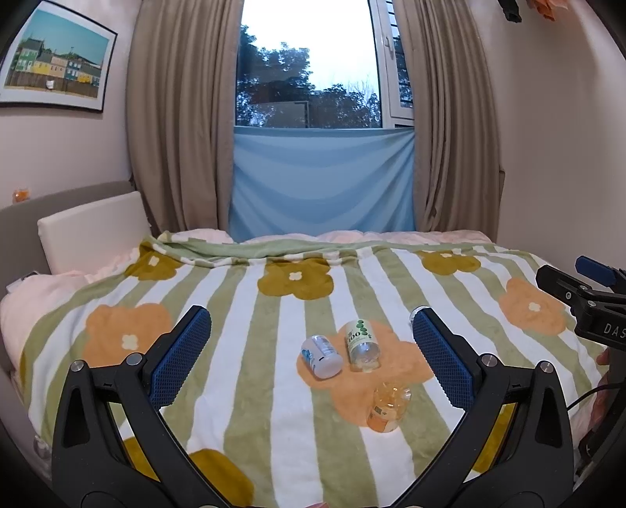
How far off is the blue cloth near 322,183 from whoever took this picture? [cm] 132.2 centimeters
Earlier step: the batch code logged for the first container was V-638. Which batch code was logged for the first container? The batch code logged for the first container was V-638.
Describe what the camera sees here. A bed with a striped, flower-patterned blanket stands in front of a window with beige curtains and a blue cloth over its lower part. Three small bottles or jars lie on the blanket between the two black gripper fingers. A framed picture of colourful houses hangs on the wall to the left.
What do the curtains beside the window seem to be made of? They seem to be made of fabric.
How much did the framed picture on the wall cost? I can't tell the picture's price from the photo.
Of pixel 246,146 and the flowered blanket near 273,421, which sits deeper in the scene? pixel 246,146
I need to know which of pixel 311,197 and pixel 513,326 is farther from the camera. pixel 311,197
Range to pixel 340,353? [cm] 48.0 centimeters
